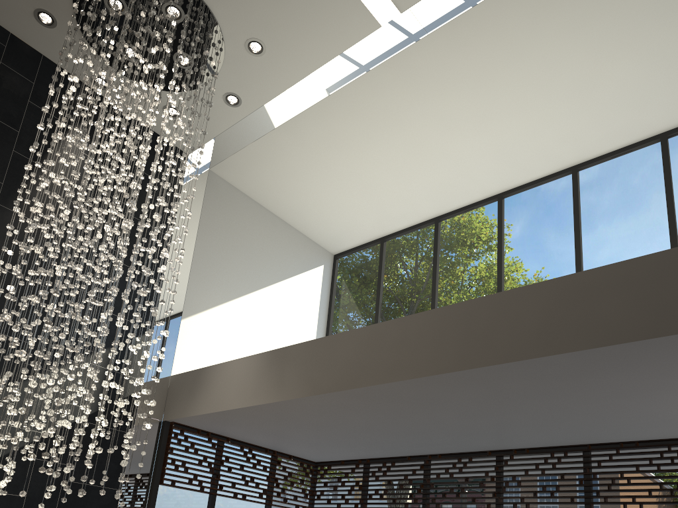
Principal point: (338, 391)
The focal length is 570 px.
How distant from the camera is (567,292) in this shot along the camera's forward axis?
11.1ft

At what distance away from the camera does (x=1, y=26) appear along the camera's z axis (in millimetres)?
5302

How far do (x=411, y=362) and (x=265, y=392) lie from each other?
1.52m

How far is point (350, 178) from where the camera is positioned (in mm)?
6795

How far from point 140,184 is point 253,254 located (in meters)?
2.59

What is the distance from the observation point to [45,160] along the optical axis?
14.4ft

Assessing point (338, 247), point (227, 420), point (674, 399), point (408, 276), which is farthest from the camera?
point (338, 247)

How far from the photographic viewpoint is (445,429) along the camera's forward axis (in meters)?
5.23

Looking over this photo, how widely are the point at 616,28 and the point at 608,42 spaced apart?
13cm

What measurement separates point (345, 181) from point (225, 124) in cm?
153

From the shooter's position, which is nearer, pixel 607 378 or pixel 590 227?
pixel 607 378

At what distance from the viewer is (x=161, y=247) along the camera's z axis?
6.21 m

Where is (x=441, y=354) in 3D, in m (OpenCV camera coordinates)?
(0.69, -0.25, 3.86)

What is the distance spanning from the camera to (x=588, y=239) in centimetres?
593

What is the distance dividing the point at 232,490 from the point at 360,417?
2.20m

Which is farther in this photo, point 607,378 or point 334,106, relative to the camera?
point 334,106

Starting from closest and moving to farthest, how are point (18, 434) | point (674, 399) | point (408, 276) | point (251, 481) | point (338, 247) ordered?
point (18, 434) → point (674, 399) → point (251, 481) → point (408, 276) → point (338, 247)

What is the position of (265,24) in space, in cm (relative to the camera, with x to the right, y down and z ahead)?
(-63, -318, 495)

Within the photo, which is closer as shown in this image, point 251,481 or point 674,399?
point 674,399

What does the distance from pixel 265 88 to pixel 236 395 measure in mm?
3050

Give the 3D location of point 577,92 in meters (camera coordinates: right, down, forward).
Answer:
(2.23, -2.79, 5.34)

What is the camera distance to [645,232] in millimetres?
5558

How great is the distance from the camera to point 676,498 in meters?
4.76
